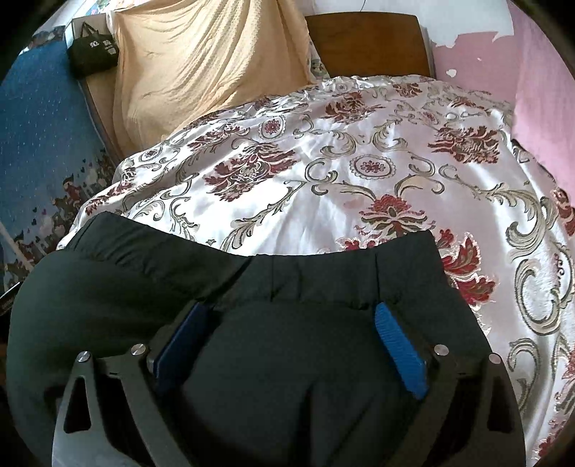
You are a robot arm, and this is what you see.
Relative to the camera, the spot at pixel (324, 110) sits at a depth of 46.4 cm.
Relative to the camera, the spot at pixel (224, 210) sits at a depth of 27.7 cm.
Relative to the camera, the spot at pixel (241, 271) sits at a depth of 15.7 cm.
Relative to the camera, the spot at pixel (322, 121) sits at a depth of 43.5 cm.
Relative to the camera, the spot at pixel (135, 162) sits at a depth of 46.6 cm.
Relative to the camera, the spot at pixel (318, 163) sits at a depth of 30.3 cm.
